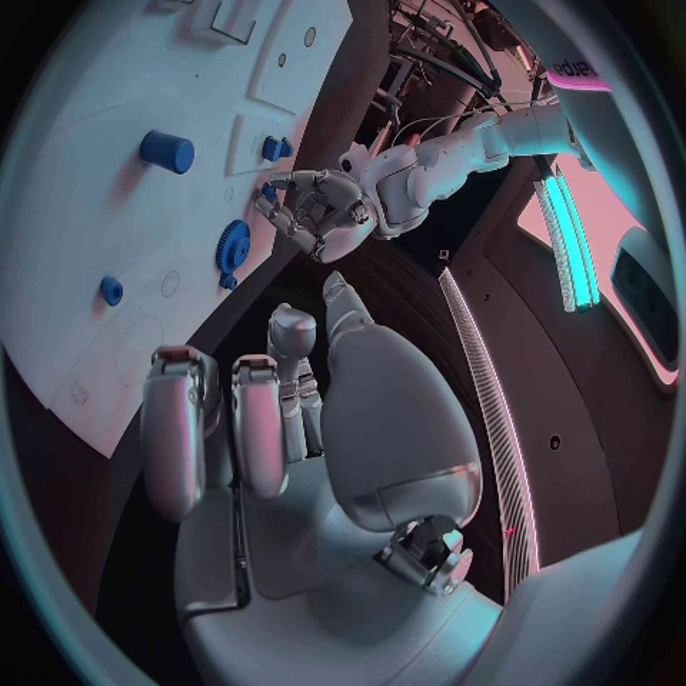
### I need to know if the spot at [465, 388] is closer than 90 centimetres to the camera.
no

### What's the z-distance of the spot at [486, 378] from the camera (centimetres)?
165 centimetres

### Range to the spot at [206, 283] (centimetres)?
22 centimetres

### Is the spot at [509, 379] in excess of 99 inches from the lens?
no

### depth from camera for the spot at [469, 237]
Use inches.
103 inches

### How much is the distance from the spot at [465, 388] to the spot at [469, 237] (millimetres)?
2309 millimetres

